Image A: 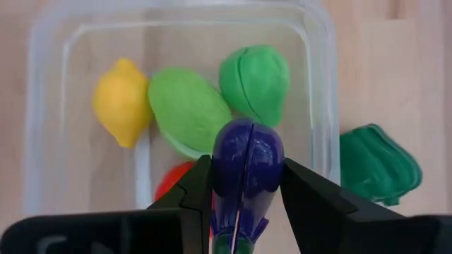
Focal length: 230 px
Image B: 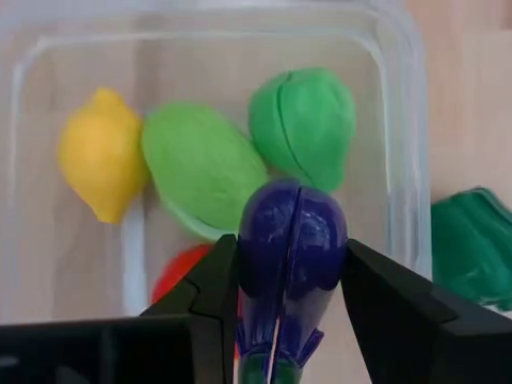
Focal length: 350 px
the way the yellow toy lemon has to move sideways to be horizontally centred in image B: right.
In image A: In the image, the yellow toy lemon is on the left.
